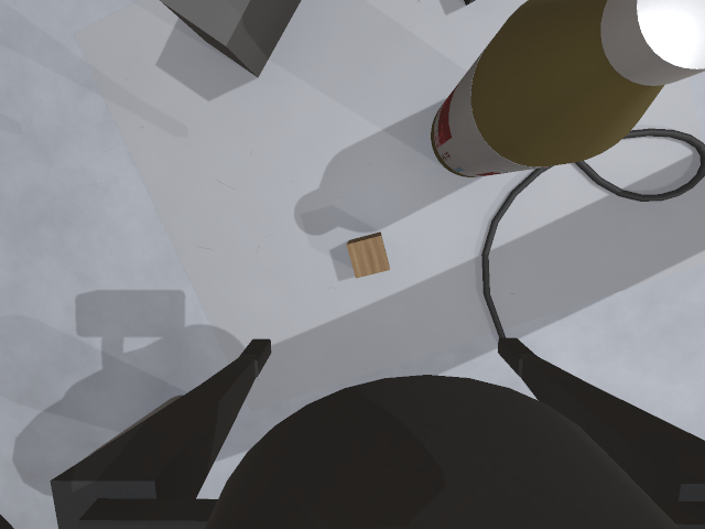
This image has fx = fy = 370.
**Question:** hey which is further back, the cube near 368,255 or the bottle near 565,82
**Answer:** The cube

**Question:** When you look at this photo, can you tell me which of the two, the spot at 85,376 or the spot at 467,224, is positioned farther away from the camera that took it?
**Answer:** The spot at 85,376

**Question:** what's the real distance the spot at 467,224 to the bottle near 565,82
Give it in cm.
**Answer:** 17 cm

